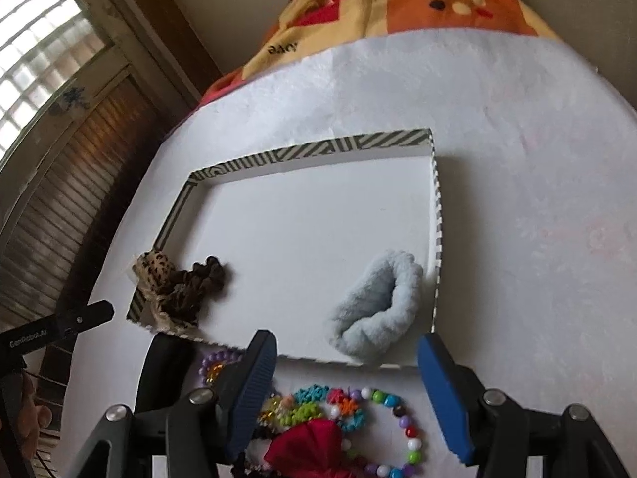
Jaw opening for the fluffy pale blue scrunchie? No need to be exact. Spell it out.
five centimetres

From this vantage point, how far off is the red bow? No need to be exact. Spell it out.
seventeen centimetres

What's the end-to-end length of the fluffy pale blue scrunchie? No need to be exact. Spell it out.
seven centimetres

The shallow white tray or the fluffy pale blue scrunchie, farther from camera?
the shallow white tray

